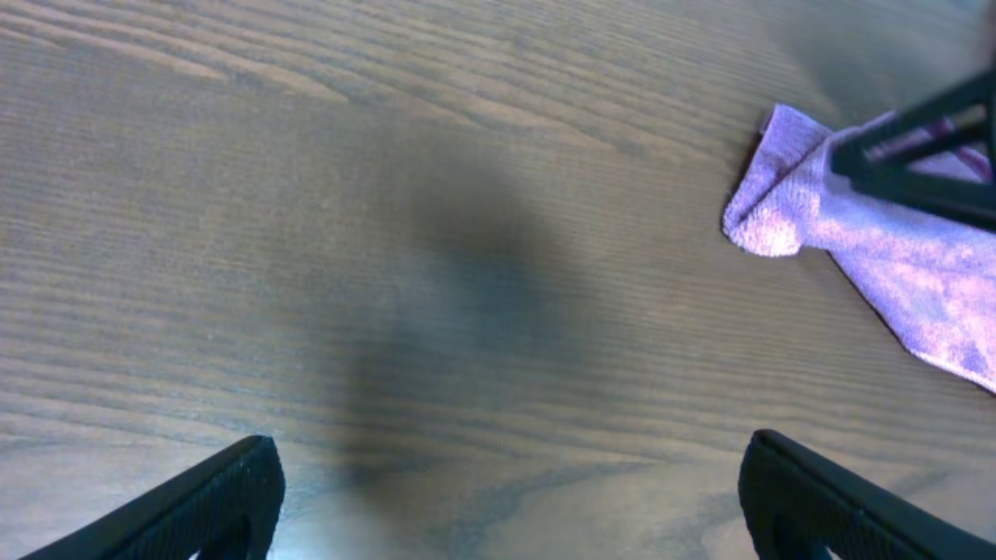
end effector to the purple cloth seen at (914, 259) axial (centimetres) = 23.9
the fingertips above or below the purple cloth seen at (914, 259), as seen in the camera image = below
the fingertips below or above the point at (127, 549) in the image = above
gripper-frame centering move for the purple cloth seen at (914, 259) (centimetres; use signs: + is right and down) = [27.8, 6.3]
